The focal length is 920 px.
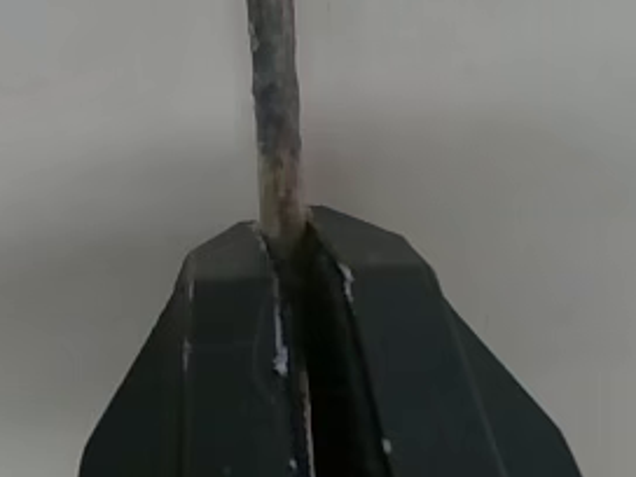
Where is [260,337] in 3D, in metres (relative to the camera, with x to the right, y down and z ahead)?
(-0.005, 0.008, 0.071)

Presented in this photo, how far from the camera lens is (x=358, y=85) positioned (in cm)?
10.1

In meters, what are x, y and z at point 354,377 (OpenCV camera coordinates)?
(0.002, 0.010, 0.070)

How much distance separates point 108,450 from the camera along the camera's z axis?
66 millimetres

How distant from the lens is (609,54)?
0.357ft

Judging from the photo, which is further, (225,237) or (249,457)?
(225,237)

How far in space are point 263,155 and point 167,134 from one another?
0.036 feet

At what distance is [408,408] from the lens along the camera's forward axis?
0.218ft

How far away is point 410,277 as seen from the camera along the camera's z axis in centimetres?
7.8

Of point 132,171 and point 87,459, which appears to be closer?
point 87,459

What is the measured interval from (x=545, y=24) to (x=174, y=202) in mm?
47

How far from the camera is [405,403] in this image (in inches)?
2.63

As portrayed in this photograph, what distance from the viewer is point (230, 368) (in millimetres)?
68

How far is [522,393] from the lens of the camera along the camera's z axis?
0.072m

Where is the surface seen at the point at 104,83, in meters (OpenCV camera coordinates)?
(-0.024, -0.017, 0.099)

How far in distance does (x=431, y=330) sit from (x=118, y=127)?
0.147ft

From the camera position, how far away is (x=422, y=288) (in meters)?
0.077

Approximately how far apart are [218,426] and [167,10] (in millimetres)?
52

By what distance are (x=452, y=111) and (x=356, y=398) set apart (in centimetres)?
4.5
